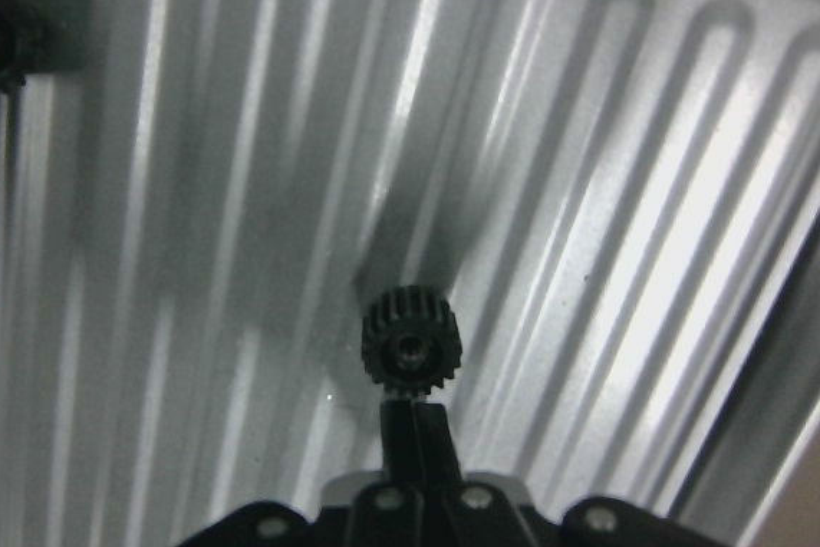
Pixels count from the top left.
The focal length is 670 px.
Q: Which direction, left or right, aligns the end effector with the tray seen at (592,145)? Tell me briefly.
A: Looks like right.
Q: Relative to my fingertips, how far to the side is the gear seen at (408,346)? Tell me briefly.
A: Estimate: 0.2 cm to the left.
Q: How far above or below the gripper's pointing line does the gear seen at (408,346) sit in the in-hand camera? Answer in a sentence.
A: Nudge it 2.7 cm up.
